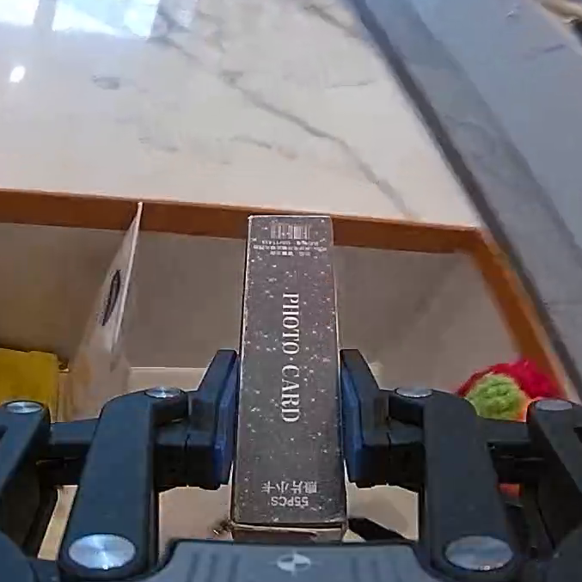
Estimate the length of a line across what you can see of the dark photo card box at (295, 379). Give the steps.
Actual span ≈ 1.9 cm
Edge pixels: (239, 379), (339, 379)
Apparent span = 339 - 239 = 100 px
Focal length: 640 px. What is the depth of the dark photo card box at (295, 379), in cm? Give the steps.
Distance from the camera = focal length × actual span / apparent span = 640 × 1.9 / 100 = 12.2 cm
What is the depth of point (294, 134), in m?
0.490
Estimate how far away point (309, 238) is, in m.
0.153
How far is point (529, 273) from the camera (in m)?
1.157
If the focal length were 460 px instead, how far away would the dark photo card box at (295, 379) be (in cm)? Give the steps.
Distance from the camera = focal length × actual span / apparent span = 460 × 1.9 / 100 = 8.7 cm
